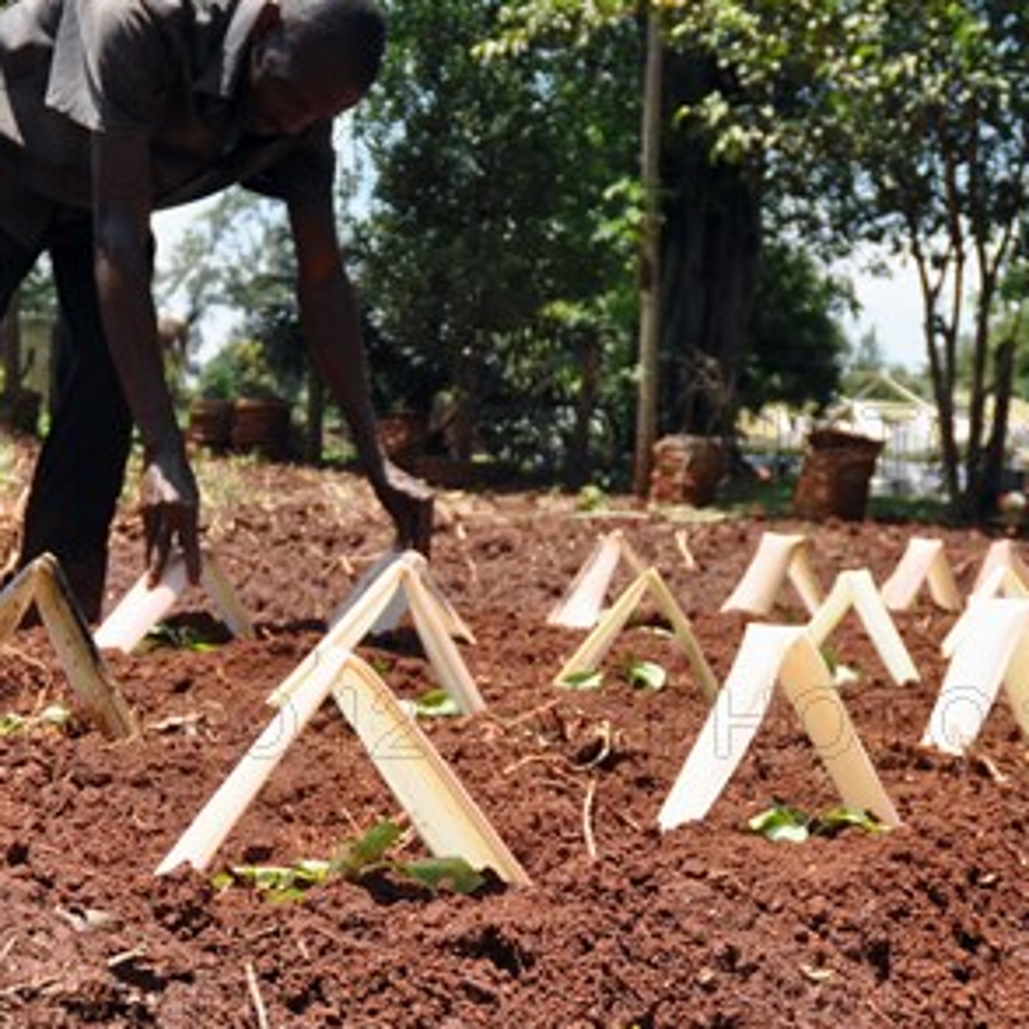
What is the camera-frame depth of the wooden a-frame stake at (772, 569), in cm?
494.1
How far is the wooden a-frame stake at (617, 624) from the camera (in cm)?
354.0
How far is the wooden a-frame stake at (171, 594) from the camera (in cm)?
352.9
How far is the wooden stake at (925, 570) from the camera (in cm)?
572.9
